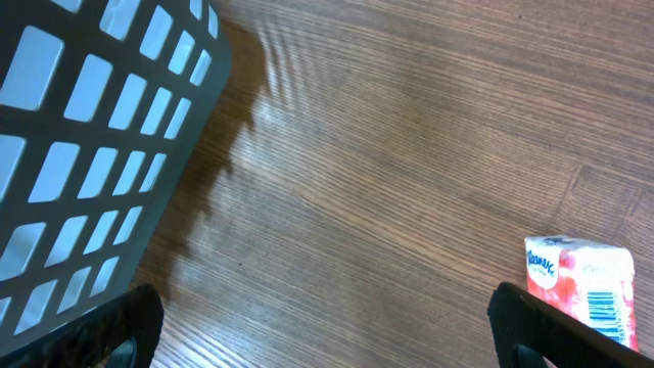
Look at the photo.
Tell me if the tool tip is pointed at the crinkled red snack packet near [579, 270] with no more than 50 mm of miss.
no

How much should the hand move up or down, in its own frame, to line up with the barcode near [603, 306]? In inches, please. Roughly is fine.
down by 2 in

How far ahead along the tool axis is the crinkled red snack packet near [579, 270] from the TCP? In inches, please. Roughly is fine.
2 in

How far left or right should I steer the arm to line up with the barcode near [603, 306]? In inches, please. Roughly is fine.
right by 5 in

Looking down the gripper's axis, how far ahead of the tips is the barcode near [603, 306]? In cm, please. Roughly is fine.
5 cm

